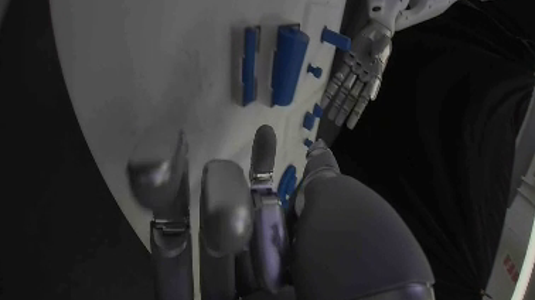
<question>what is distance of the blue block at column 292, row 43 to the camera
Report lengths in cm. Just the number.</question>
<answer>16.6</answer>
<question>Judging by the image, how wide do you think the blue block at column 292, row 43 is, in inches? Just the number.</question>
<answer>1.1</answer>
